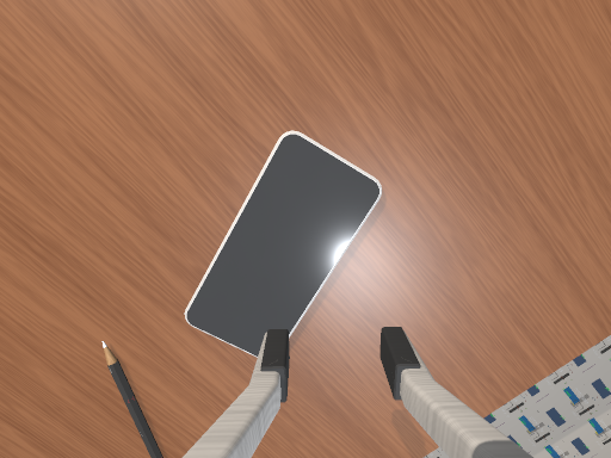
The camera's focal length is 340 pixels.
Can you tell how far the pencil at pixel (131, 403) is from the camera? In centimetres, please.
Answer: 26.1
Looking at this photo, what's the depth of the phone at pixel (283, 243)? In centimetres, please.
Answer: 22.7
Is the surface at (140, 292) out past 10 cm from the camera? True or false?
Answer: True
Quick one: depth of the surface at (192, 284)? In centimetres, please.
Answer: 24.3
